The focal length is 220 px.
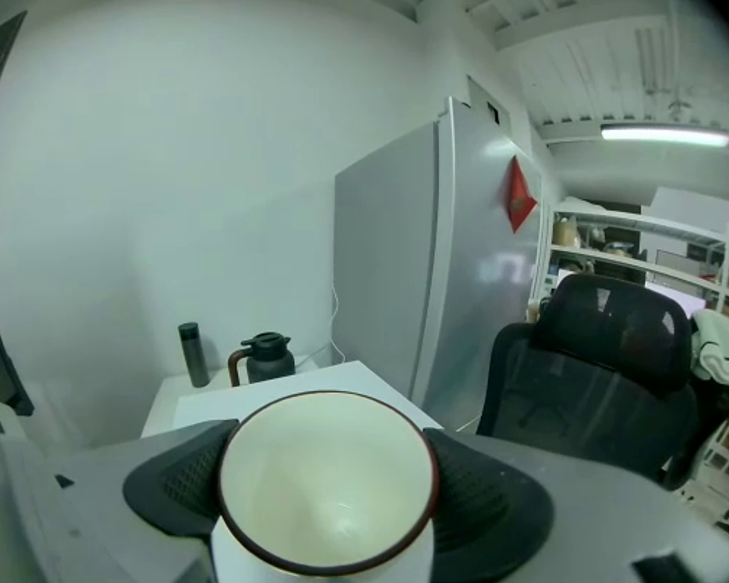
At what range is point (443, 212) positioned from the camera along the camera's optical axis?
0.419m

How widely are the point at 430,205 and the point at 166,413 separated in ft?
2.920

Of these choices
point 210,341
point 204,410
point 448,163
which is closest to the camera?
point 204,410

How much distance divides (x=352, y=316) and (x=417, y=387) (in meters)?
0.350

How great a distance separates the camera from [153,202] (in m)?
0.504

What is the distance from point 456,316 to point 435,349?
0.085 metres

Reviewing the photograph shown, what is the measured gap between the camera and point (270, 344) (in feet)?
1.657

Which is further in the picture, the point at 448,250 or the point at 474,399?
the point at 474,399

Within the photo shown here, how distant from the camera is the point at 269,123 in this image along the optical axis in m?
0.655

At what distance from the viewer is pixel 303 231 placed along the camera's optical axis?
800 mm

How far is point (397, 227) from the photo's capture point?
54.1 cm

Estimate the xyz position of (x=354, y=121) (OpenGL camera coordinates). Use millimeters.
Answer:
(-20, 719, -817)

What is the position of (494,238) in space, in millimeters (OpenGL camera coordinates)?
(304, 126, -483)

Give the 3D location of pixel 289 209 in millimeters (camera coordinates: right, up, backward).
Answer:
(-268, 308, -758)

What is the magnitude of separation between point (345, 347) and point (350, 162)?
2.453ft

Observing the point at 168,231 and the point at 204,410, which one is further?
the point at 168,231

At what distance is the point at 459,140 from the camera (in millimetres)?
380

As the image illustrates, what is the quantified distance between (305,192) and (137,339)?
0.841 m

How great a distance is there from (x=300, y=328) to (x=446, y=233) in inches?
26.38

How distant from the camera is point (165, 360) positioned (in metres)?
0.585

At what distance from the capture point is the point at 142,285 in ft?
1.703

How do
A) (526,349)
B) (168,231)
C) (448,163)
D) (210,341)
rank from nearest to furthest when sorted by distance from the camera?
(448,163)
(526,349)
(168,231)
(210,341)

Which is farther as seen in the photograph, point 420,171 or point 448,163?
point 420,171
